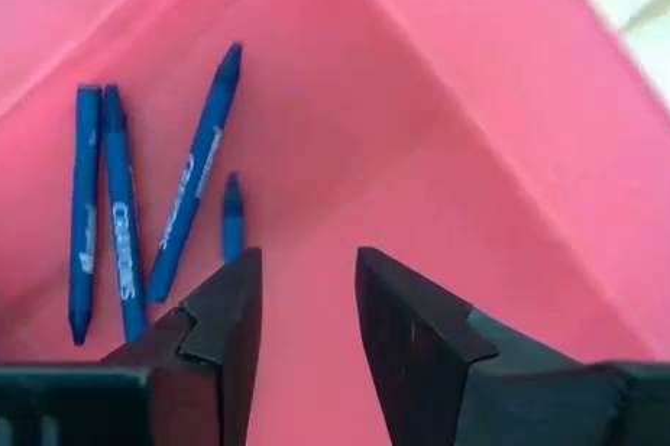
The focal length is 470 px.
**Question:** Of the gripper's right or left sides in the wrist camera view, which one has the blue crayon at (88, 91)?
A) left B) right
**Answer:** A

**Question:** If the right side of the image is trimmed away right up to the gripper, is the blue crayon removed?
A) yes B) no
**Answer:** B

